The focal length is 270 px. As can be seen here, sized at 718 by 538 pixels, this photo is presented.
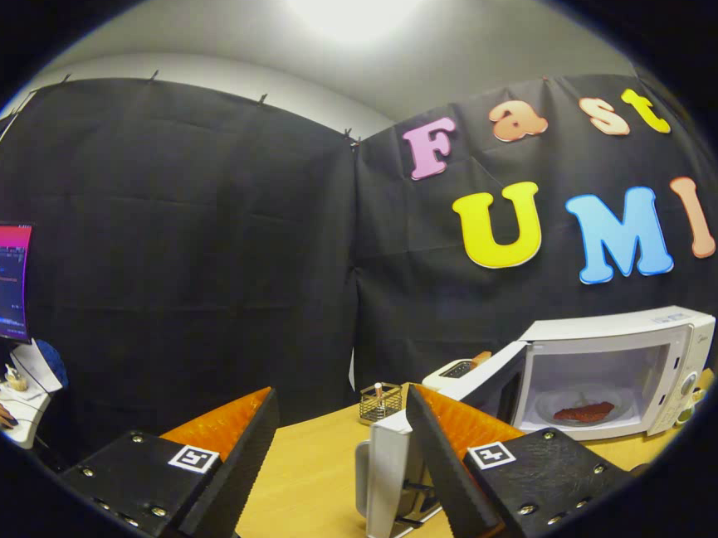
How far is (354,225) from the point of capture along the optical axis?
1.197 metres

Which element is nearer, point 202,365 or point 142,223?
point 142,223

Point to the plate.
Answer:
(556,400)

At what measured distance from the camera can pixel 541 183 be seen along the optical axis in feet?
2.305

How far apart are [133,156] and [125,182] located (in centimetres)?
11.5

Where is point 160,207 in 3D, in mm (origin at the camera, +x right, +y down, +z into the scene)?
(-587, -223, 638)

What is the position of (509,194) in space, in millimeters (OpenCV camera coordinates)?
(504, -292, 783)

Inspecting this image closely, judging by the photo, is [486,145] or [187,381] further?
[486,145]

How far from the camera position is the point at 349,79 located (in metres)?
1.866

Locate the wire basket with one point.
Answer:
(379, 400)

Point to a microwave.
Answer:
[623, 372]

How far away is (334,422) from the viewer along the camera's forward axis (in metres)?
0.581

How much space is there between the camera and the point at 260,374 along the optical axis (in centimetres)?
78.7

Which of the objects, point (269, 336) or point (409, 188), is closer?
point (269, 336)

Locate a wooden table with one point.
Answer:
[311,488]

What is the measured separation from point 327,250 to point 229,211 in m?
0.417

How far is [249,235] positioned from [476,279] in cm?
76.3

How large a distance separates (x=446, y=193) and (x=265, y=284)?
29.76 inches

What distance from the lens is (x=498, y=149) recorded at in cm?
82.6

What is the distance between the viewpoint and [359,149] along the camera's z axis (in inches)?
52.48

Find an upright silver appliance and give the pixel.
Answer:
(390, 480)

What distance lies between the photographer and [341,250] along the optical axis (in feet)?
3.637
